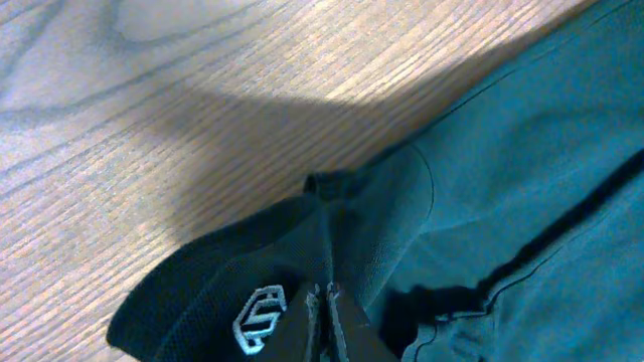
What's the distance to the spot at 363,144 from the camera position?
roughly 9.8 inches

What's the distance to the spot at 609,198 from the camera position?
roughly 10.5 inches

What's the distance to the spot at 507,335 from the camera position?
roughly 9.6 inches

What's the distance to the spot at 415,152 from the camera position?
roughly 9.2 inches

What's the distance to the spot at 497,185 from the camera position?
roughly 9.9 inches

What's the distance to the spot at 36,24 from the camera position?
roughly 8.5 inches

